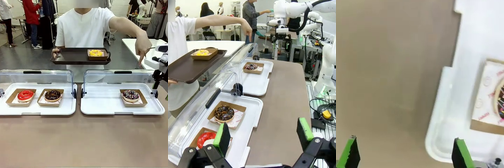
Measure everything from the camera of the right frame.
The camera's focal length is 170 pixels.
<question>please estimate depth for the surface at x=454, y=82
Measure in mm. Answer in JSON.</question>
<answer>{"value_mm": 323}</answer>
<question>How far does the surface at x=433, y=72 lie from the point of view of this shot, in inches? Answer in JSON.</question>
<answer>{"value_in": 12.8}</answer>
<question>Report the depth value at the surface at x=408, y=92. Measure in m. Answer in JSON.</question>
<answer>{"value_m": 0.330}</answer>
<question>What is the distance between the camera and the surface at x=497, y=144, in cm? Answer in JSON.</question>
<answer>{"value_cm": 34.1}</answer>
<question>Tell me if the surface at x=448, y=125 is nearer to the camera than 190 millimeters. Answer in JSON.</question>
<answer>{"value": false}</answer>
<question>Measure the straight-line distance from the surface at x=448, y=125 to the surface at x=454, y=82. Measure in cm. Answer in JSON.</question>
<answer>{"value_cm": 8.5}</answer>
